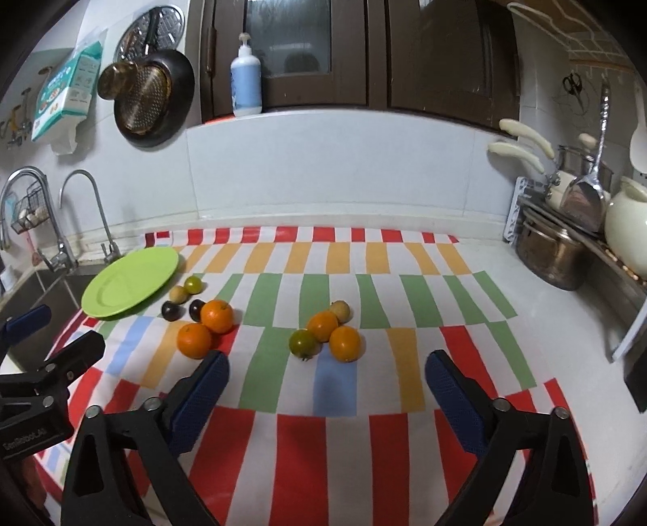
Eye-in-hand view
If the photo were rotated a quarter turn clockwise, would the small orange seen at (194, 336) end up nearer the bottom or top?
Top
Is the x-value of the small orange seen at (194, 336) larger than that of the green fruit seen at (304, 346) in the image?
No
